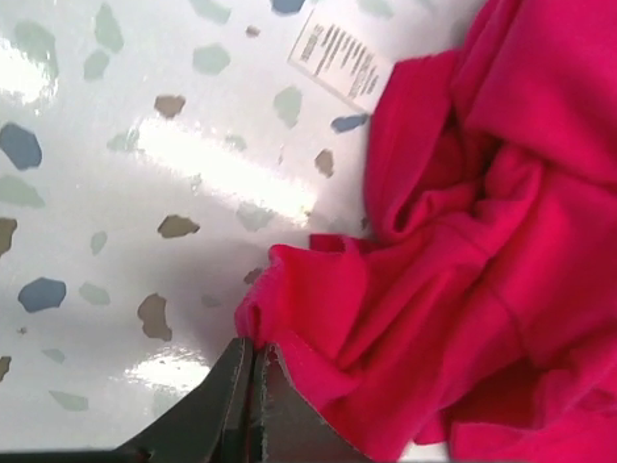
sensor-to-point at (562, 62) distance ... 17.2 cm
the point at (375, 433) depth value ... 18.9 cm
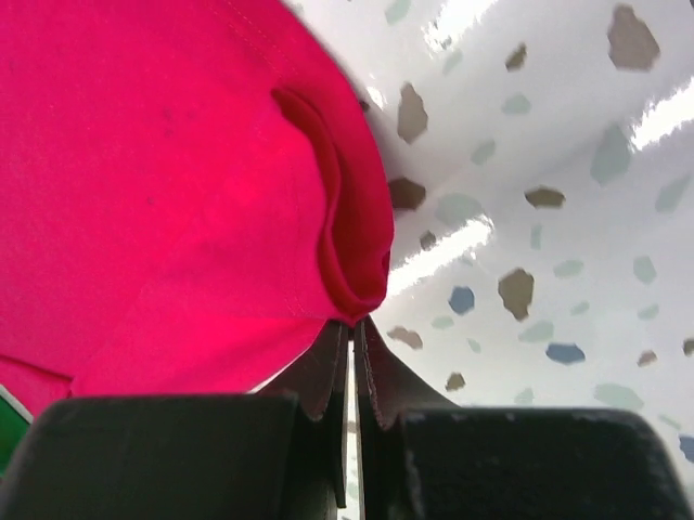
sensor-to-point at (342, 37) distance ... 16.5 cm
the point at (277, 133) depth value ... 18.7 cm
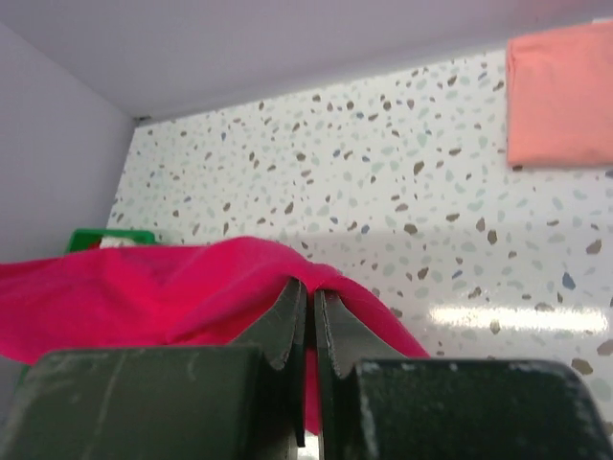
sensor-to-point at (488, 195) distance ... 53.6 cm
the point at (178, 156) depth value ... 84.2 cm
